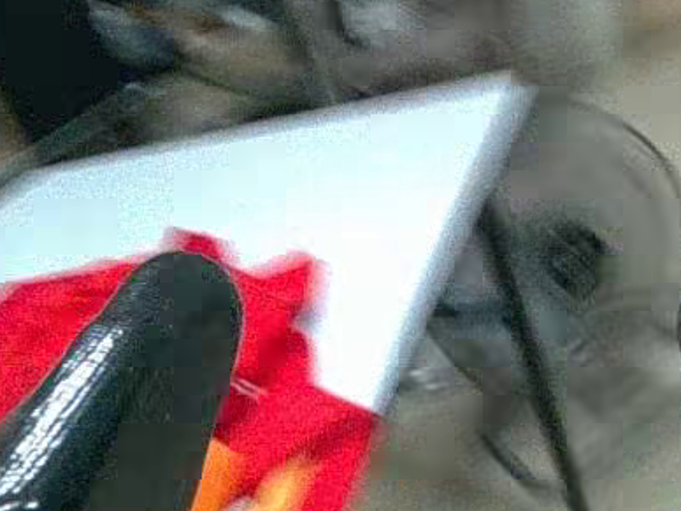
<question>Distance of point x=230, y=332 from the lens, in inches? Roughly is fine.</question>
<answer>4 in</answer>
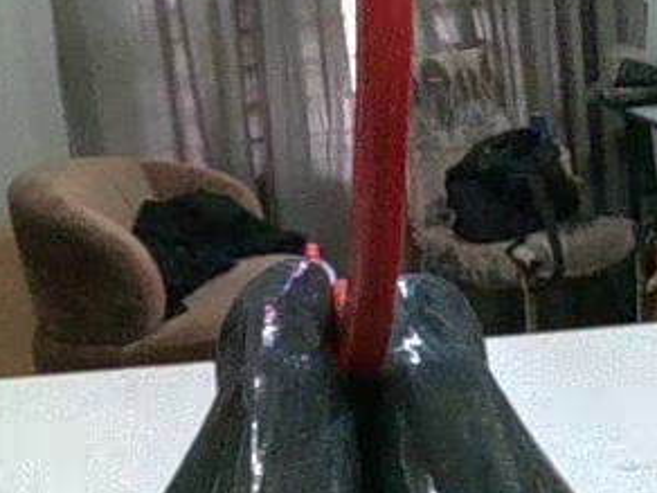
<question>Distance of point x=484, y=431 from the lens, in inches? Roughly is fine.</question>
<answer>3 in</answer>
